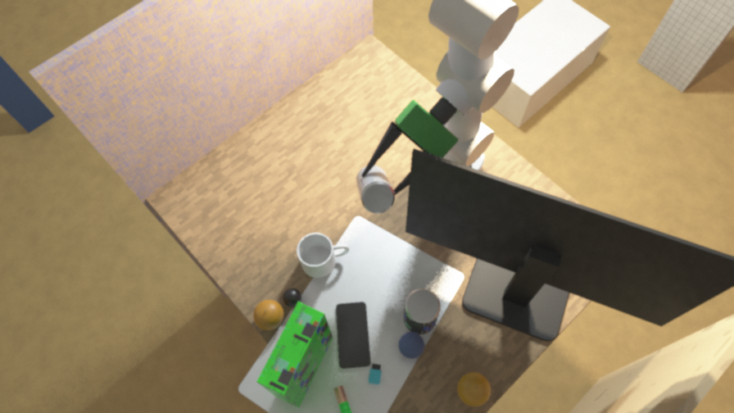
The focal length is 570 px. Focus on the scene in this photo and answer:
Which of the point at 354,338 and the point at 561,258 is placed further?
the point at 354,338

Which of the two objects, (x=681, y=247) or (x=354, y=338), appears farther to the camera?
(x=354, y=338)

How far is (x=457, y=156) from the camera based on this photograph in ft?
4.338

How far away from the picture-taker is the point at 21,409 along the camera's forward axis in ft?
6.631

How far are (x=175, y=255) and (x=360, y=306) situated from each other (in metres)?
1.222

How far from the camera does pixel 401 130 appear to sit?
1.108m

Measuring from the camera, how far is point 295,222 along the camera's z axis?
4.582 feet

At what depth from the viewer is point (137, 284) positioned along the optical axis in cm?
221.1

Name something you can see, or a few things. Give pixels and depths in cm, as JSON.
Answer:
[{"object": "mug", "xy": [319, 253], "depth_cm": 135.3}, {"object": "ball", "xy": [411, 345], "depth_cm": 120.2}, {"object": "monitor", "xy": [550, 240], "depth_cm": 101.8}]

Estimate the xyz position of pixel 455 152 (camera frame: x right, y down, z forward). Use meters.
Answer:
(0.205, -0.125, 1.322)

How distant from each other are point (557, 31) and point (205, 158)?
164.3 centimetres

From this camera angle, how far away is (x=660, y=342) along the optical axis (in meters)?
2.060

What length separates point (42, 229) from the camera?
232.4 centimetres

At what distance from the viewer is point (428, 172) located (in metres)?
0.980

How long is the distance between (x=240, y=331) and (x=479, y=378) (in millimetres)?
1187

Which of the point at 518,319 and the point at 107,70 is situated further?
the point at 518,319

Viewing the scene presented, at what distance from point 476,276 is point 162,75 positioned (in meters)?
0.818

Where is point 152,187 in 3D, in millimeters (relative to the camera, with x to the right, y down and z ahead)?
(-536, -48, 1426)
